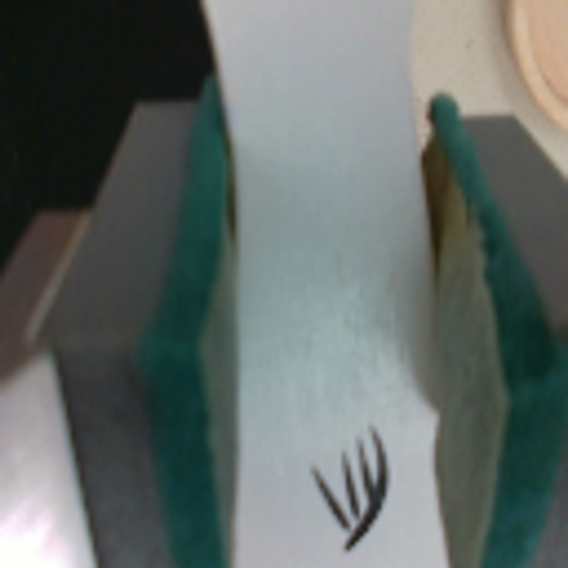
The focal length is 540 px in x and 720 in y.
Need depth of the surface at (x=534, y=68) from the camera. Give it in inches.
That's 12.6 inches.

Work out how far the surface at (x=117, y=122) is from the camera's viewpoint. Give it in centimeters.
It's roughly 33.0 centimeters from the lens.

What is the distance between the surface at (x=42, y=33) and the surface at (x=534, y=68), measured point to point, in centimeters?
About 28.3 centimeters apart.

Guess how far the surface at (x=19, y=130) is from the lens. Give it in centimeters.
Its depth is about 32.8 centimeters.

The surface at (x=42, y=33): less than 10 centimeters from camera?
no

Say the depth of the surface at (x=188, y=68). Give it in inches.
Its depth is about 12.6 inches.

